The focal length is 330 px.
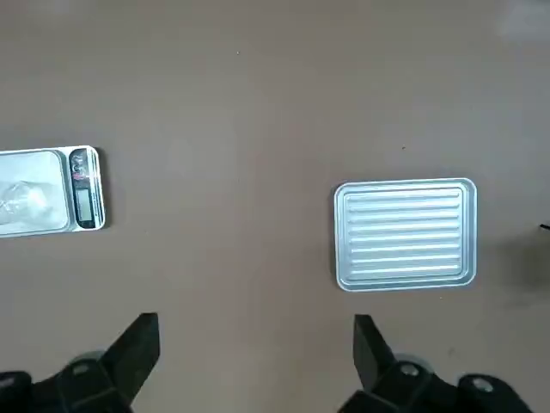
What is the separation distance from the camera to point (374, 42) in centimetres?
57.6

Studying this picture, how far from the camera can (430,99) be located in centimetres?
58.7

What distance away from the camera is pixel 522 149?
597 millimetres

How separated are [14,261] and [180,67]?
18.35 inches

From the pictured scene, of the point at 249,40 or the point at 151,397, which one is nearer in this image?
the point at 249,40

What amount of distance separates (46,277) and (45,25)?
444 millimetres

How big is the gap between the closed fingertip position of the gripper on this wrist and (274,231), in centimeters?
45.0

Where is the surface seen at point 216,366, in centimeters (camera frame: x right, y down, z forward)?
(-11.3, 29.5, 62.9)

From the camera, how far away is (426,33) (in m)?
0.576

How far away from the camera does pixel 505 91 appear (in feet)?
1.926

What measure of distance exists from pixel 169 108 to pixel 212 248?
25.8 centimetres

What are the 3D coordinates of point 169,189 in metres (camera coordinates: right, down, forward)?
(-0.191, -0.039, 0.597)

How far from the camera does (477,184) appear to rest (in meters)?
0.602

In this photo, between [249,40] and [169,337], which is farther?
[169,337]

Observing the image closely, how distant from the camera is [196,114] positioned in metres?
0.585

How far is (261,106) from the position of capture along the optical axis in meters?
0.585

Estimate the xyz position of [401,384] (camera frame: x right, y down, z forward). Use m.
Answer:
(0.034, 0.046, 0.089)

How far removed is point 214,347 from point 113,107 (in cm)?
47.1

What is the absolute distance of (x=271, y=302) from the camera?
619mm

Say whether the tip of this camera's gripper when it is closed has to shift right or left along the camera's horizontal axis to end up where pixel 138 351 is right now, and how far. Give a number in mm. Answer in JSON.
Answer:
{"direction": "left", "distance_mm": 41}

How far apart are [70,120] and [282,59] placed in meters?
0.387

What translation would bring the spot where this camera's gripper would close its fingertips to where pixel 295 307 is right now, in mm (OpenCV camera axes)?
(43, 128, 464)

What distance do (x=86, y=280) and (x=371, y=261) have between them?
1.727ft

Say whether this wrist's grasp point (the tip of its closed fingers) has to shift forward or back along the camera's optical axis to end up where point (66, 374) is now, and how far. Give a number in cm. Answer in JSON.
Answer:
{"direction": "back", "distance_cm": 6.1}
